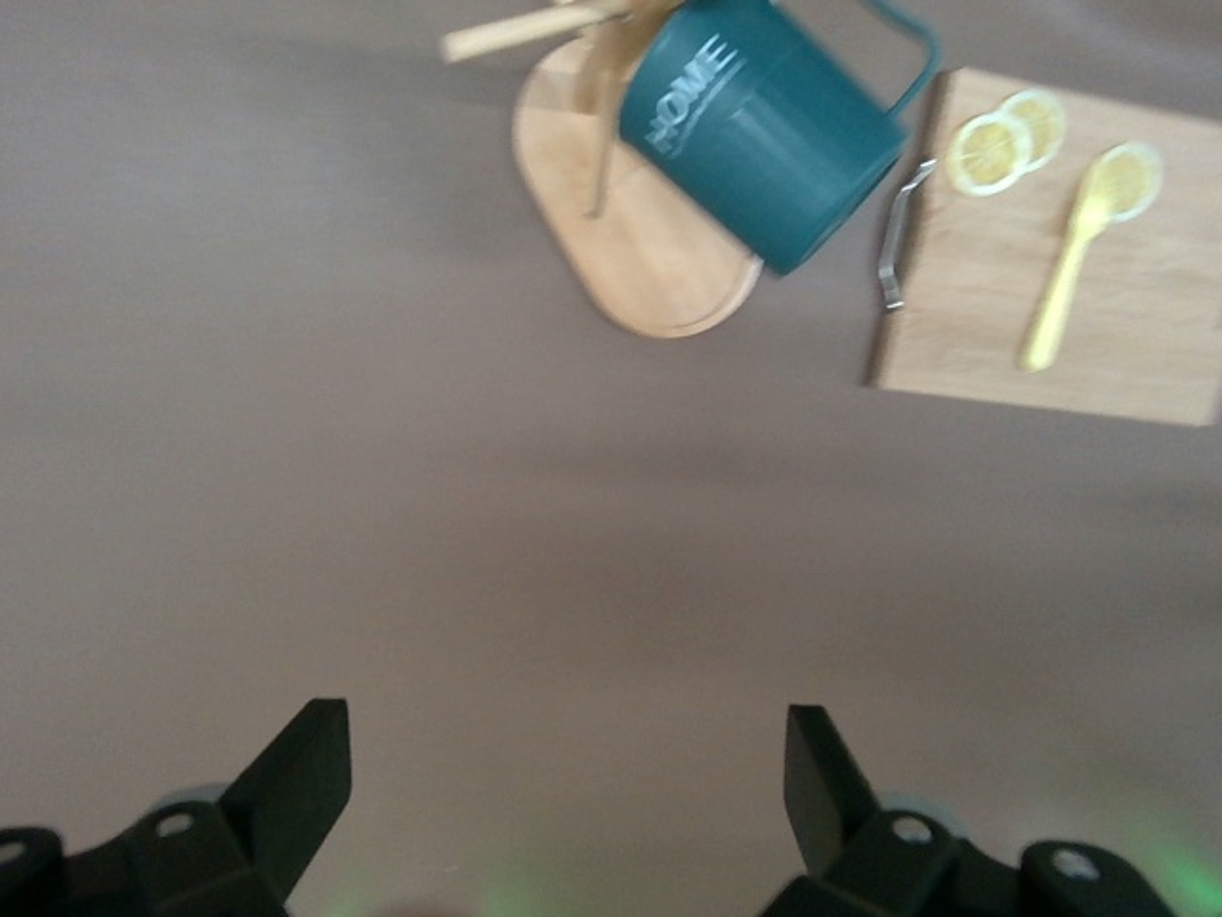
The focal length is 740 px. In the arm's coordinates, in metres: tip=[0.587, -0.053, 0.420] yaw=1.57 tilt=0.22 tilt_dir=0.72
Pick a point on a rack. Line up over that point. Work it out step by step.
Rack: at (640, 249)
Spot straight below the gripper: (520, 410)
Error right in the image ≈ 0.094 m
Error up in the image ≈ 0.118 m
Image right, in the arm's axes = (cos(yaw), sin(yaw)) = (cos(1.57), sin(1.57)) = (0.001, 1.000)
Image up, in the arm's axes = (-sin(yaw), cos(yaw)) = (-1.000, 0.001)
Move = error right * image right + error up * image up = 0.094 * (0.001, 1.000) + 0.118 * (-1.000, 0.001) = (-0.118, 0.094) m
New position = tip + move = (0.587, -0.053) + (-0.118, 0.094) = (0.469, 0.041) m
Length of the move = sqrt((-0.118)^2 + 0.094^2) = 0.151 m
Lined up to begin with (within 0.02 m)? 0.151 >= 0.02, so no
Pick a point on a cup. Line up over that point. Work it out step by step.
Cup: at (762, 119)
Spot straight below the gripper: (520, 410)
Error right in the image ≈ 0.093 m
Error up in the image ≈ 0.158 m
Image right, in the arm's axes = (cos(yaw), sin(yaw)) = (cos(1.57), sin(1.57)) = (0.001, 1.000)
Image up, in the arm's axes = (-sin(yaw), cos(yaw)) = (-1.000, 0.001)
Move = error right * image right + error up * image up = 0.093 * (0.001, 1.000) + 0.158 * (-1.000, 0.001) = (-0.158, 0.093) m
New position = tip + move = (0.587, -0.053) + (-0.158, 0.093) = (0.429, 0.040) m
Length of the move = sqrt((-0.158)^2 + 0.093^2) = 0.183 m
Lined up to begin with (within 0.02 m)? 0.183 >= 0.02, so no
